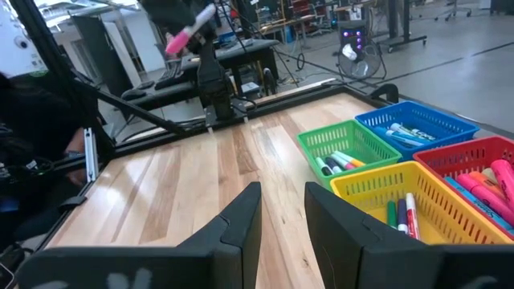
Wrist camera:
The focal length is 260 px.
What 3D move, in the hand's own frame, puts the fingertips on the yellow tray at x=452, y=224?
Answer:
right: 7.6 inches, down: 4.6 inches, forward: 5.1 inches
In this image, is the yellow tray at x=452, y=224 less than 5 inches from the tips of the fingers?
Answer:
no
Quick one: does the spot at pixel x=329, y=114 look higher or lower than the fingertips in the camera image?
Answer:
higher
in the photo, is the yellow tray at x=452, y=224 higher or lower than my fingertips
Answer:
lower
